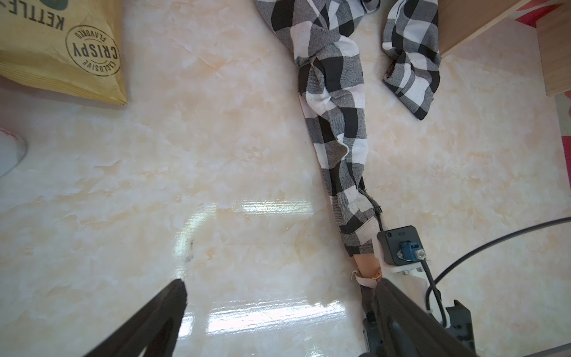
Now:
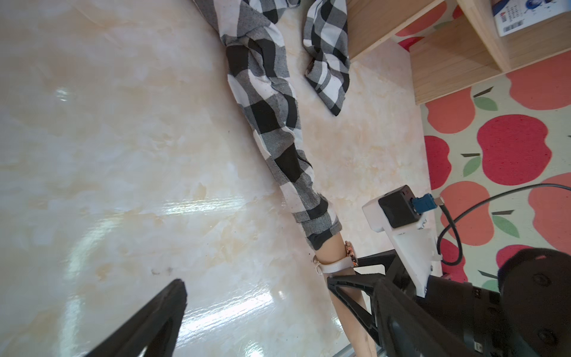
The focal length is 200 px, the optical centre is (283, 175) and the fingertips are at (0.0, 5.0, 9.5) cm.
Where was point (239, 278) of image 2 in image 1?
[311, 279]
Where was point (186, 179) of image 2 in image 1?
[269, 185]
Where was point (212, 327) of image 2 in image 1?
[286, 319]
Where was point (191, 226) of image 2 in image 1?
[272, 226]
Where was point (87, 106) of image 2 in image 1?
[205, 129]
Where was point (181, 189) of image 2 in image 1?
[265, 193]
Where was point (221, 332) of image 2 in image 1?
[294, 326]
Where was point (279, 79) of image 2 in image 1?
[342, 91]
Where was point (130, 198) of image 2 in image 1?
[229, 198]
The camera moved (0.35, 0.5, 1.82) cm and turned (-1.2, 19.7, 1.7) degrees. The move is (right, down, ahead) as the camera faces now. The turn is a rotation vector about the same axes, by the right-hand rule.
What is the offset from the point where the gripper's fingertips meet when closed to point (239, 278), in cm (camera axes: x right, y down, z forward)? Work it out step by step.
Same point in image 1: (311, 279)
Lens distortion: small
Without the rotation = (311, 279) rotated by (1.2, -19.7, -1.7) degrees = (245, 275)
Parallax in x = 245 - 239 = 6 px, too small to triangulate
Depth by eye ≈ 26.6 cm
Right of the camera ≈ -5.7 cm
Down from the camera ≈ 12.8 cm
From the fingertips = (right, down, depth) - fingertips = (-5.7, 12.8, 26.6) - (0.0, 5.0, 9.5) = (-5.7, 7.8, 17.1) cm
Is that point where the fingertips would close? no
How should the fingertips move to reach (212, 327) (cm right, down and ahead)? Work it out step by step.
Same point in image 1: (286, 319)
Lens distortion: small
Without the rotation = (286, 319) rotated by (1.2, -19.7, -1.7) degrees = (220, 321)
Parallax in x = 220 - 212 = 8 px, too small to triangulate
Depth by eye ≈ 24.1 cm
Right of the camera ≈ -8.6 cm
Down from the camera ≈ 17.2 cm
From the fingertips = (right, down, depth) - fingertips = (-8.6, 17.2, 24.1) - (0.0, 5.0, 9.5) = (-8.6, 12.2, 14.6) cm
Is that point where the fingertips would close? no
